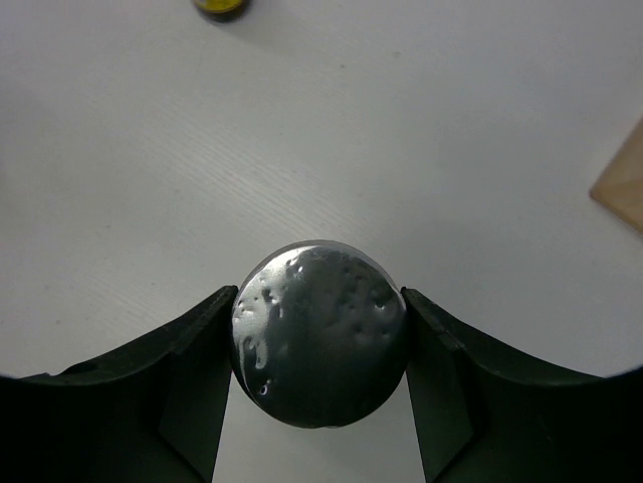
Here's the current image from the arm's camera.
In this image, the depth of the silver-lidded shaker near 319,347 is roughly 4.5 inches.
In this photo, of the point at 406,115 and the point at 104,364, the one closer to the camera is the point at 104,364.
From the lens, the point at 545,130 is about 10.9 inches away.
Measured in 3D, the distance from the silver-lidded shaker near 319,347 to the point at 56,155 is 10.3 inches.
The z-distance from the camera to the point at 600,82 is 11.0 inches.
